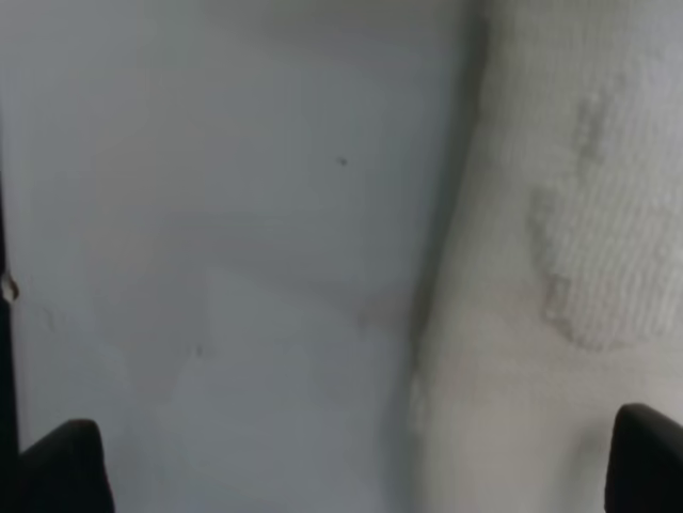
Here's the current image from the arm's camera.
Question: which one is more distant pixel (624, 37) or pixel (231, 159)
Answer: pixel (231, 159)

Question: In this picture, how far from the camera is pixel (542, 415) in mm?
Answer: 138

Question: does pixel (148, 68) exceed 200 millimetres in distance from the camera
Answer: no

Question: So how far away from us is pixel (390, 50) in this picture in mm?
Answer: 123

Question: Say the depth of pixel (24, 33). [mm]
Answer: 130

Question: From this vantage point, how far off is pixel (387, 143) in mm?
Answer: 128

